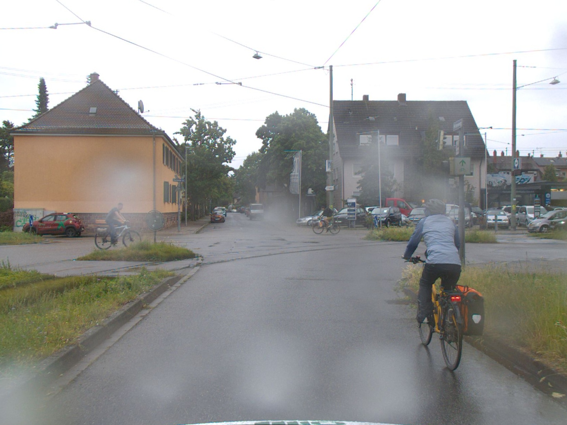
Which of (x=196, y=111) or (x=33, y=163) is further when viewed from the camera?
(x=196, y=111)

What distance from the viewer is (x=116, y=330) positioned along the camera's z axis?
7.07 m

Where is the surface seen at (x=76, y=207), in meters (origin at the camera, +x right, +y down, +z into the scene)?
(-14.76, -0.36, 40.37)

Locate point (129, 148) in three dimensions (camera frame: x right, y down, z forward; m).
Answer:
(-11.02, -4.40, 40.72)

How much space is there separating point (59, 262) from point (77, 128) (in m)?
26.1

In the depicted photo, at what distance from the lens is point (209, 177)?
6863 cm

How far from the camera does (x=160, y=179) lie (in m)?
41.0

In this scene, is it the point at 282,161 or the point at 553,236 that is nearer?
the point at 553,236

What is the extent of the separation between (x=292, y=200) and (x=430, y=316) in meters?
61.2

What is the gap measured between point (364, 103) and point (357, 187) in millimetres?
14743

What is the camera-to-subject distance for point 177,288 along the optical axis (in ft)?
36.4

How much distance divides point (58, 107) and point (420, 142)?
1429 inches

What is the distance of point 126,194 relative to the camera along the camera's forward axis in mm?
40706

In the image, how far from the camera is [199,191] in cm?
6591

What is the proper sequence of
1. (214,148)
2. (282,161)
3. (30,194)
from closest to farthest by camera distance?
(30,194)
(282,161)
(214,148)

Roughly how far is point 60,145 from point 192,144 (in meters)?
28.0

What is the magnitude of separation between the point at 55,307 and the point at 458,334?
5397 millimetres

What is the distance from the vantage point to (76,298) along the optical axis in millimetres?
8614

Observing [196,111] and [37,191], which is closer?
[37,191]

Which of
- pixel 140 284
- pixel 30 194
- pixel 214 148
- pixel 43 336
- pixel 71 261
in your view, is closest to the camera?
pixel 43 336

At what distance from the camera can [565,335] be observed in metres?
5.83

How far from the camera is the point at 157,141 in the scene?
4092 cm

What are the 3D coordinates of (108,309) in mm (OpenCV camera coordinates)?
(-2349, 1240, 7651)
